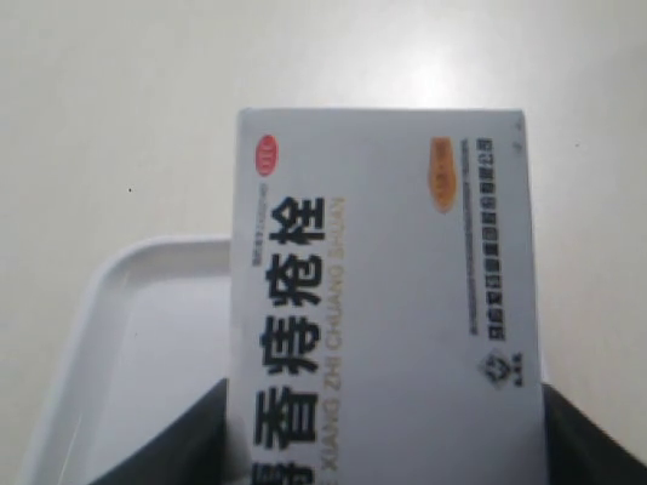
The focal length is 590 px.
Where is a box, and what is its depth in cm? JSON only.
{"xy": [385, 406], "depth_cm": 9.5}
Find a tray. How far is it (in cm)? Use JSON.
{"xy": [147, 351], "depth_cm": 25.7}
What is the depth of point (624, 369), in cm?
24.5
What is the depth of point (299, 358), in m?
0.096
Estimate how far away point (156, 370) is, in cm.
25.1
